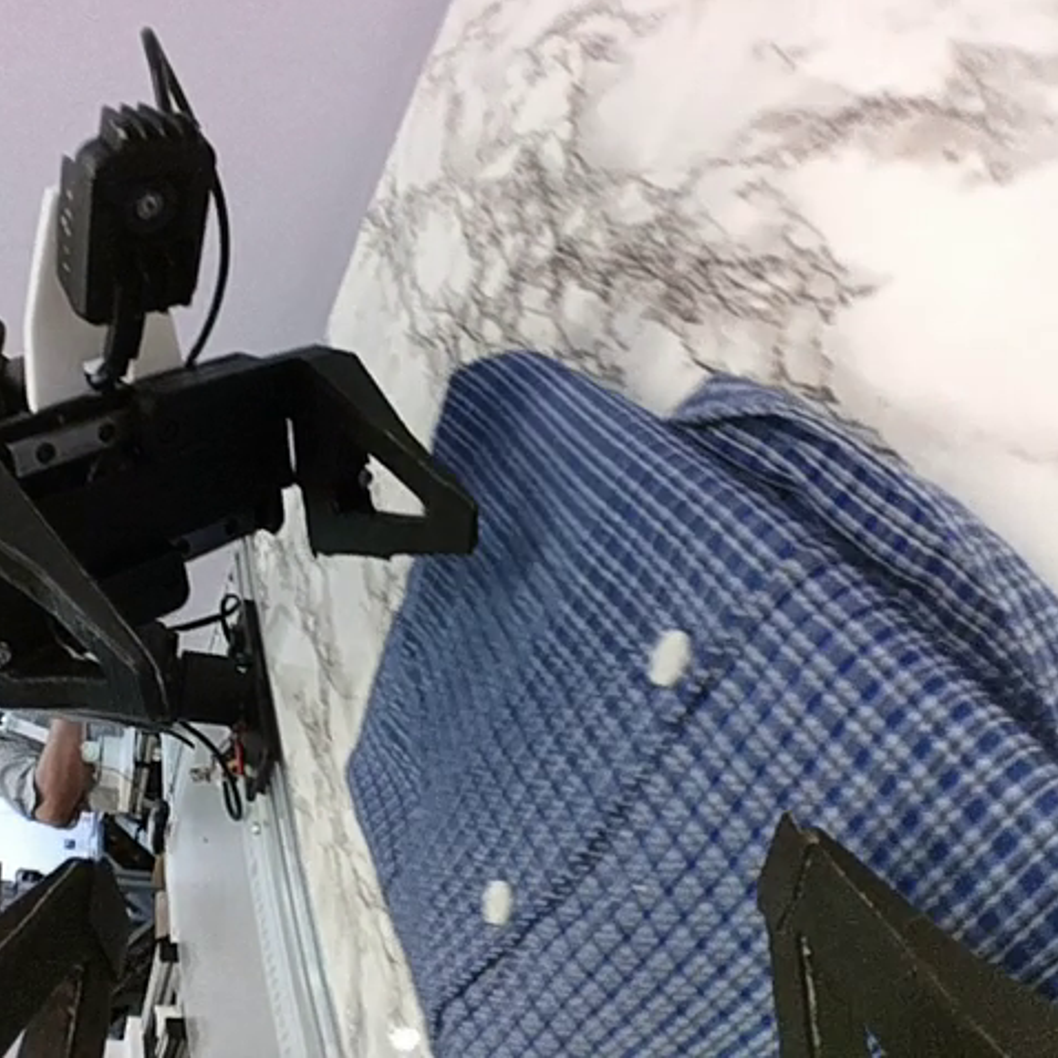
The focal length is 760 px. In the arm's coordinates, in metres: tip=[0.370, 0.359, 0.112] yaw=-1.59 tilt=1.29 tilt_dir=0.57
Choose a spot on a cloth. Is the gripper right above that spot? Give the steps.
Cloth: pixel (884, 682)
Where the gripper would land: (866, 852)
Gap right in the picture ≈ 0.029 m
Gap up in the picture ≈ 0.030 m
Picture right, in the arm's axes = (cos(yaw), sin(yaw)) = (cos(-1.59), sin(-1.59)) = (-0.019, -1.000)
Picture up, in the arm's axes = (-sin(yaw), cos(yaw)) = (1.000, -0.019)
Move = gap right × picture right + gap up × picture up = 0.029 × (-0.019, -1.000) + 0.030 × (1.000, -0.019) = (0.029, -0.030) m
Goal = tip + move = (0.370, 0.359) + (0.029, -0.030) = (0.399, 0.329) m
Length of the move = √(0.029² + (-0.030)²) = 0.042 m
Lined up (within 0.02 m)? 0.042 ≥ 0.02, so no
